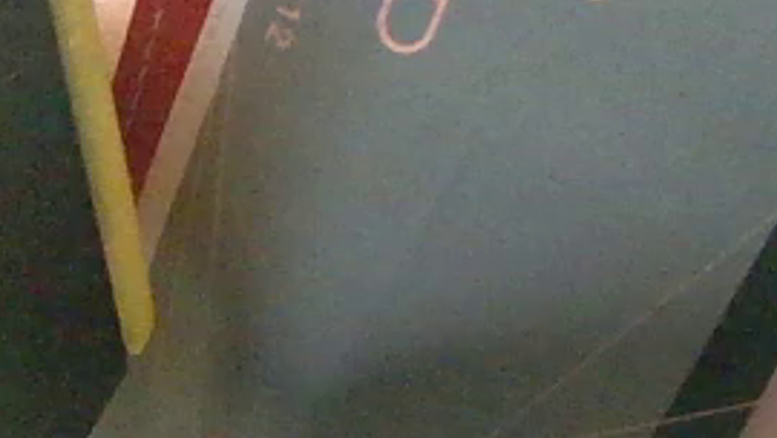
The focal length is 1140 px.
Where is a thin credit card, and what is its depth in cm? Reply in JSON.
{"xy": [591, 38], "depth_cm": 9.2}
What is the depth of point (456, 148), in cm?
9.8
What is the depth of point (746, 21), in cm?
8.6
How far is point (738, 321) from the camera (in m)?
0.09
